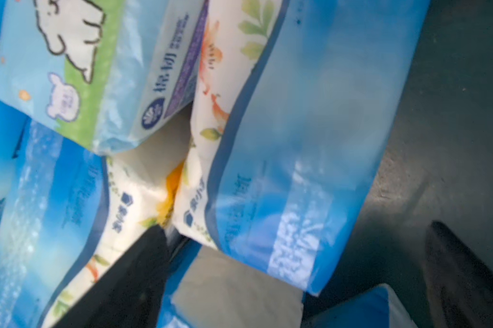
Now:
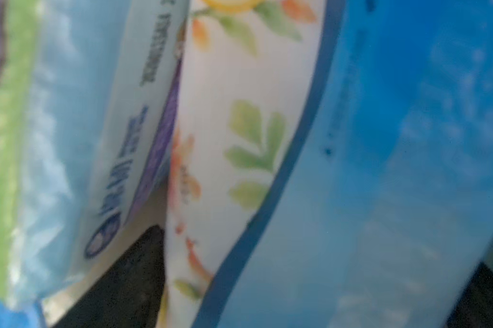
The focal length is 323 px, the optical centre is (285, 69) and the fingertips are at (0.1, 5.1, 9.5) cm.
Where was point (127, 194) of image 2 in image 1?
[170, 83]
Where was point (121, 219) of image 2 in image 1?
[164, 106]
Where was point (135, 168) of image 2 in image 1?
[177, 62]
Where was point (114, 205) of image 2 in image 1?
[162, 88]
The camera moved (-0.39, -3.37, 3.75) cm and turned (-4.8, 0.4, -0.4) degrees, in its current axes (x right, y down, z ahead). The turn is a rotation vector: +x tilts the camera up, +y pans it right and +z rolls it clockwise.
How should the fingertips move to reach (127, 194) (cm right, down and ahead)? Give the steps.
Match in image 1: (170, 83)
Lens distortion: small
Corrected for the turn = (170, 83) rotated by (4.8, -0.4, 0.4) degrees = (167, 55)
Shift in y = 55 - 194 = -139 px
Pixels from centre = 55 - 69 = -14 px
Depth = (focal length * move down - pixels from centre * move ahead) / shift = (323 * (-3.37) - (-14) * 3.75) / (-139) = (-1088.51 - (-52.5)) / (-139) = -1036.01 / (-139) = 7.5 cm
Right of the camera: about -3.7 cm
Down from the camera: about 2.7 cm
From the fingertips = (right, down, depth) - fingertips = (-3.7, 2.7, 7.5) - (0.1, 5.1, 9.5) = (-3.8, -2.4, -2.0) cm
If I closed now, would that point be between the fingertips? no
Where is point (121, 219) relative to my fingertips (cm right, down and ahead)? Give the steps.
Match in image 1: (164, 106)
Lens distortion: small
Corrected for the turn = (164, 106) rotated by (4.8, -0.4, 0.4) degrees = (162, 78)
Shift in y = 78 - 219 = -141 px
Pixels from centre = 78 - 69 = 9 px
Depth = (focal length * move down - pixels from centre * move ahead) / shift = (323 * (-3.37) - 9 * 3.75) / (-141) = (-1088.51 - 33.75) / (-141) = -1122.26 / (-141) = 8.0 cm
Right of the camera: about -4.0 cm
Down from the camera: about 3.5 cm
From the fingertips = (right, down, depth) - fingertips = (-4.0, 3.5, 8.0) - (0.1, 5.1, 9.5) = (-4.1, -1.6, -1.5) cm
If I closed now, would that point be between the fingertips? no
